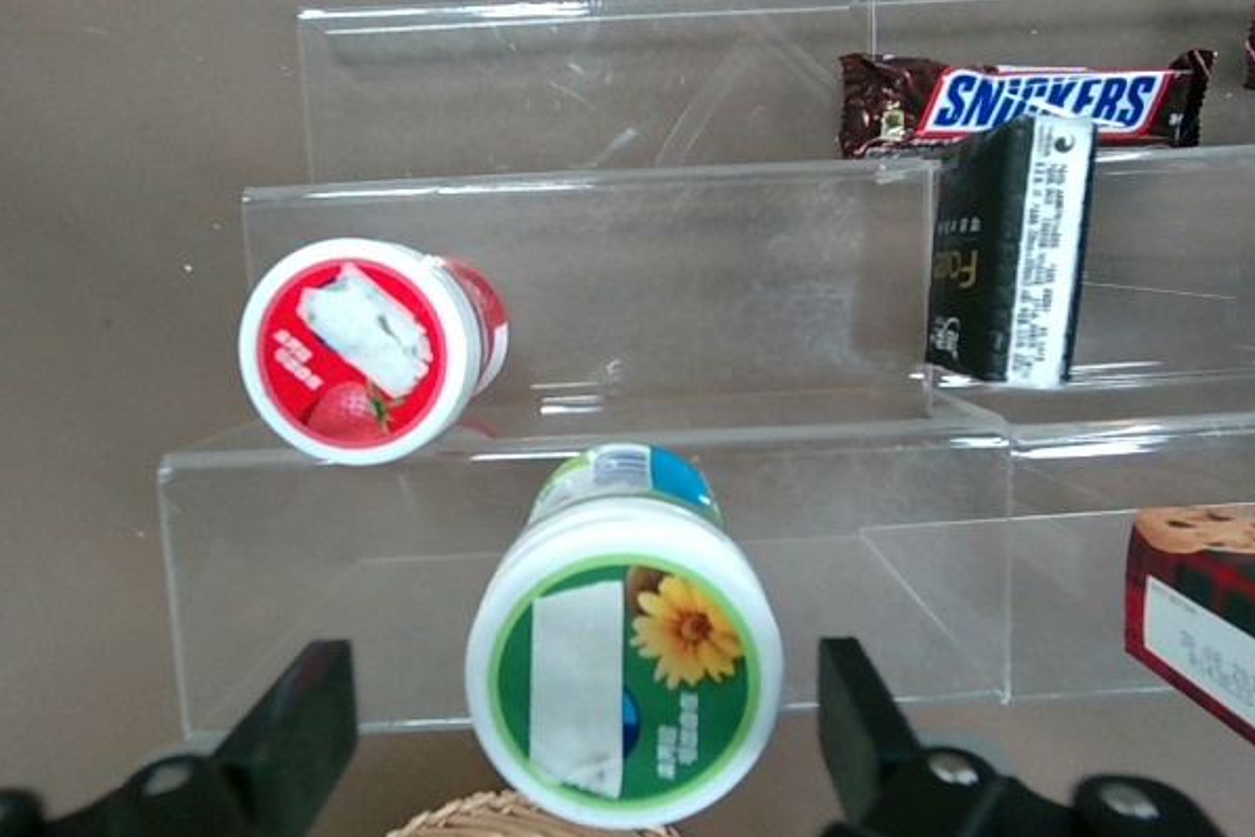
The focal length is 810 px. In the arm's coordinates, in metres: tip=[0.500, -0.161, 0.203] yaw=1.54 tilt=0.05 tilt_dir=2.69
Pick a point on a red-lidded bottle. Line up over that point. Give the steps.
Red-lidded bottle: at (368, 350)
Where the gripper would land: (589, 649)
Error right in the picture ≈ -0.053 m
Error up in the picture ≈ 0.056 m
Picture right, in the arm's axes = (cos(yaw), sin(yaw)) = (cos(1.54), sin(1.54)) = (0.031, 1.000)
Picture up, in the arm's axes = (-sin(yaw), cos(yaw)) = (-1.000, 0.031)
Move = error right × picture right + error up × picture up = -0.053 × (0.031, 1.000) + 0.056 × (-1.000, 0.031) = (-0.058, -0.051) m
New position = tip + move = (0.500, -0.161) + (-0.058, -0.051) = (0.442, -0.212) m
Distance to move = √((-0.058)² + (-0.051)²) = 0.077 m
Lined up already (within 0.02 m)? 0.077 ≥ 0.02, so no
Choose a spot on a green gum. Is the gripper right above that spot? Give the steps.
Green gum: at (625, 655)
Where the gripper would land: (589, 649)
Error right in the picture ≈ 0.007 m
Error up in the picture ≈ 0.008 m
Picture right, in the arm's axes = (cos(yaw), sin(yaw)) = (cos(1.54), sin(1.54)) = (0.031, 1.000)
Picture up, in the arm's axes = (-sin(yaw), cos(yaw)) = (-1.000, 0.031)
Move = error right × picture right + error up × picture up = 0.007 × (0.031, 1.000) + 0.008 × (-1.000, 0.031) = (-0.008, 0.007) m
New position = tip + move = (0.500, -0.161) + (-0.008, 0.007) = (0.492, -0.154) m
Distance to move = √((-0.008)² + 0.007²) = 0.011 m
Lined up (within 0.02 m)? 0.011 < 0.02, so yes
